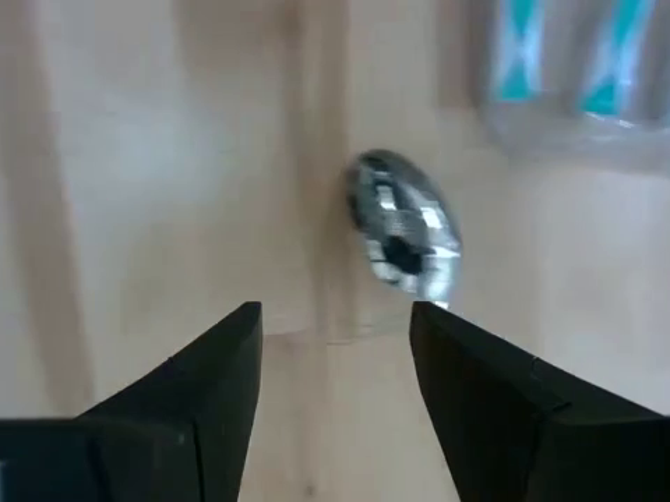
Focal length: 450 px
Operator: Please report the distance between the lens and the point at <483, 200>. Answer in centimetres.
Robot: 17.7 centimetres, roughly.
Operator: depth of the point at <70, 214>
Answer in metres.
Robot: Approximately 0.154 metres.
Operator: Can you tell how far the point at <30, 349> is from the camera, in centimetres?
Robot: 15.8 centimetres or so.
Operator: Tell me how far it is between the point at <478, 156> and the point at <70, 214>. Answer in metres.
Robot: Around 0.150 metres, point to point.
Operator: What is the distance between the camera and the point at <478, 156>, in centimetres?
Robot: Roughly 17.4 centimetres.
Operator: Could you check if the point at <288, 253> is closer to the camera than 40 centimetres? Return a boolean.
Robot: True
